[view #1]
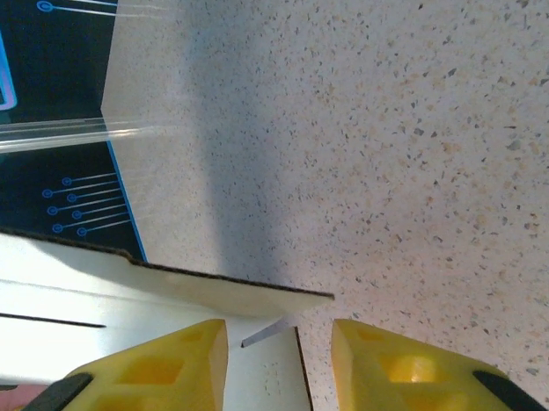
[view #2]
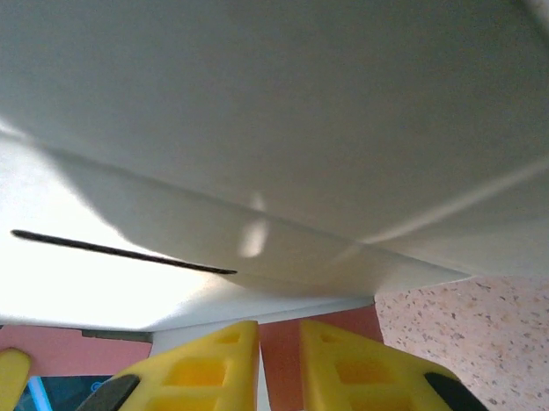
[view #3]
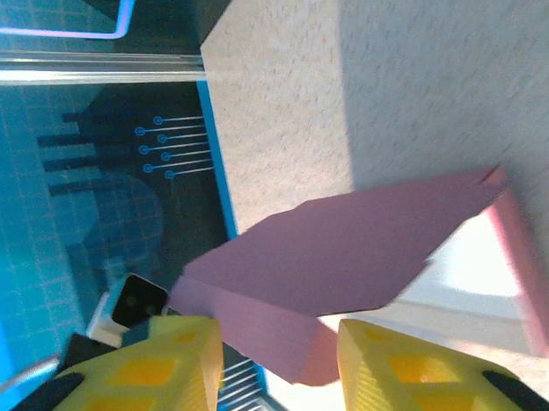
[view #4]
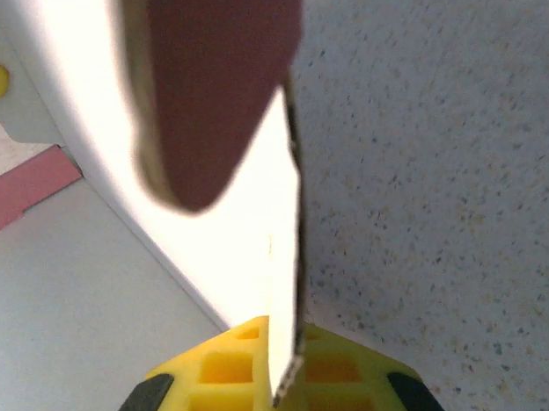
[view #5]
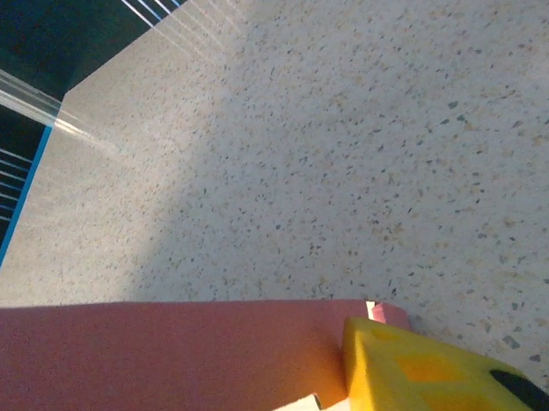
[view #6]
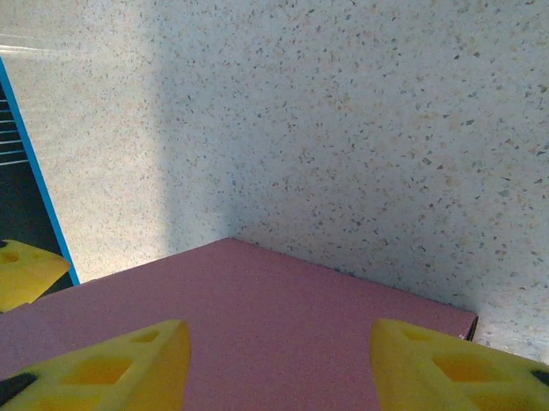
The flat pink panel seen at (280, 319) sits 0.183 m from the camera.
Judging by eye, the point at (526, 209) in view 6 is 0.165 m from the camera.
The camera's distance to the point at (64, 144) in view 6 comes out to 0.489 m.
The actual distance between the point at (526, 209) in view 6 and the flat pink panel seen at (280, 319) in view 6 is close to 0.134 m.
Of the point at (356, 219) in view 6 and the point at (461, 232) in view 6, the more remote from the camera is the point at (356, 219) in view 6.
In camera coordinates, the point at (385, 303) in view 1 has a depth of 0.200 m.
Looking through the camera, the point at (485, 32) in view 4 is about 0.207 m away.
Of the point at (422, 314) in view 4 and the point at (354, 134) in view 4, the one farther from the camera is the point at (354, 134) in view 4.
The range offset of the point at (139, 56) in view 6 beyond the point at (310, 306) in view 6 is 0.128 m.
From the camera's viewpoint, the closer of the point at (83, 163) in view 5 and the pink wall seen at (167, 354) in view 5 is the pink wall seen at (167, 354) in view 5.
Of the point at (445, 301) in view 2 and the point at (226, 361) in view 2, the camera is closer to the point at (226, 361) in view 2.
